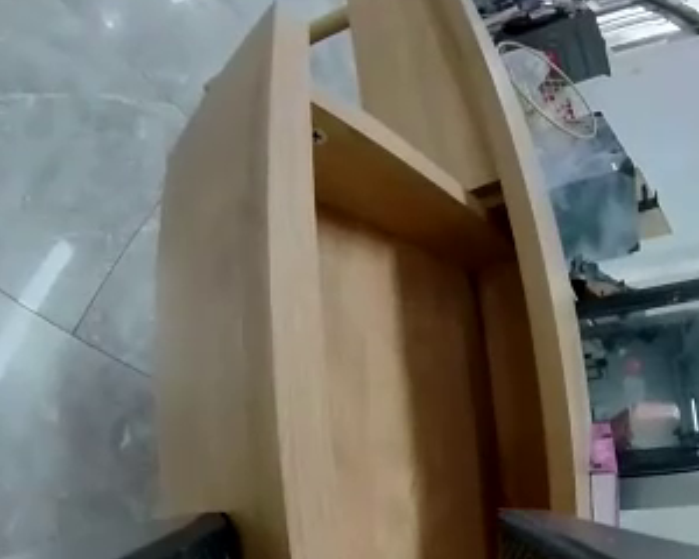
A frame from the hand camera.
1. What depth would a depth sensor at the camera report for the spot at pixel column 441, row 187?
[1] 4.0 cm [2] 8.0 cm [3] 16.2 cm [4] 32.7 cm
[3]
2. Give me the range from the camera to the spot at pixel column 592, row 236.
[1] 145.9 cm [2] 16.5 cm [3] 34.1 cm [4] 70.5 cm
[1]
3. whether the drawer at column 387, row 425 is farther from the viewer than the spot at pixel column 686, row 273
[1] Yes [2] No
[2]
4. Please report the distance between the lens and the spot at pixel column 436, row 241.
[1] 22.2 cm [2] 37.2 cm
[1]
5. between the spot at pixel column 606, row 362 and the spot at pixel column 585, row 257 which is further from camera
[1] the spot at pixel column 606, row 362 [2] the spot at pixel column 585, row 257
[2]
